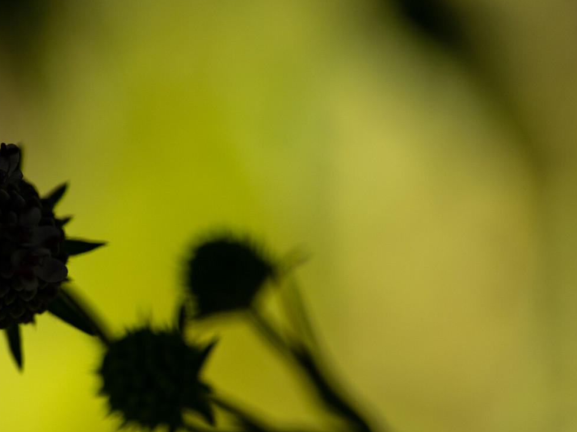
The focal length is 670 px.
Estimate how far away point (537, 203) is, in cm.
9.9
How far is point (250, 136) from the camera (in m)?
0.112
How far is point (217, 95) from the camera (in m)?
0.112
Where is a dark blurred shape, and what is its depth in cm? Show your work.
Pixel: (225, 274)
Opposite edges: (190, 296), (262, 252)
Apparent span = √((262 - 190)² + (296 - 252)²) = 84 px
Real span ≈ 1.1 cm
Distance from the camera = focal length · real span / apparent span = 670 · 1.1 / 84 = 8.8 cm
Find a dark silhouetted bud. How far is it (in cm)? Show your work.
Pixel: (154, 379)
Opposite edges: (108, 349), (213, 419)
Apparent span = √((213 - 108)² + (419 - 349)²) = 126 px
Real span ≈ 1.3 cm
Distance from the camera = focal length · real span / apparent span = 670 · 1.3 / 126 = 6.9 cm
